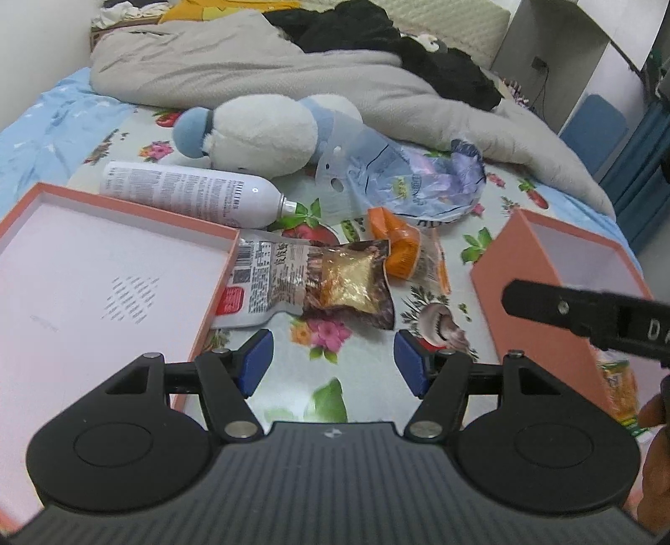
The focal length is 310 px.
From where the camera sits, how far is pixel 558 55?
4.211ft

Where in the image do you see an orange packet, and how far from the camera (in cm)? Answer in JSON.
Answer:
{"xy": [401, 249], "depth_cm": 33.0}

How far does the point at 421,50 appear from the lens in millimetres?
651

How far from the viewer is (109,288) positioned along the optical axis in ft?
0.807

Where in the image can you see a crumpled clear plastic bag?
(411, 180)

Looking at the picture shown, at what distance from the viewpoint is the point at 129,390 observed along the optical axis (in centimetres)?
7.3

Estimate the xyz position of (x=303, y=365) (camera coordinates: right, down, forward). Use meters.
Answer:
(-0.027, 0.087, 0.259)

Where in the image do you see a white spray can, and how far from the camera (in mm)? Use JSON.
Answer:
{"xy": [193, 191], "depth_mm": 290}

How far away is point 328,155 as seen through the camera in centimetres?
36.9

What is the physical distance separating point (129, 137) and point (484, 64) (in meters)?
1.939

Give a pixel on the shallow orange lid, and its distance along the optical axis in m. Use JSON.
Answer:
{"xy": [125, 209], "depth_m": 0.284}

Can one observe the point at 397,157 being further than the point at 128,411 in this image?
Yes

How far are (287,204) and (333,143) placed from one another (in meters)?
0.108

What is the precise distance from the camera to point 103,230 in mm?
282

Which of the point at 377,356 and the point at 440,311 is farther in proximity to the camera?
the point at 440,311

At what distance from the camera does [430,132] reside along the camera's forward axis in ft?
1.805

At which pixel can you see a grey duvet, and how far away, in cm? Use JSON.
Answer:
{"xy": [251, 71], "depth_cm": 47.1}

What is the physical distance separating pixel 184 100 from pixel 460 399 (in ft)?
1.877

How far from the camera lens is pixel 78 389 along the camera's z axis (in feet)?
0.586

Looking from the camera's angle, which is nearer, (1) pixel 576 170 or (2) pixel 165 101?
(2) pixel 165 101

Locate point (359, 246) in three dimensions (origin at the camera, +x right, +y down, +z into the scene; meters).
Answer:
(0.025, -0.018, 0.327)

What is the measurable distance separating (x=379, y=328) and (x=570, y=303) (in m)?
0.192

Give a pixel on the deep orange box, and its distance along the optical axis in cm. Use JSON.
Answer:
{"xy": [513, 258], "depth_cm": 30.9}
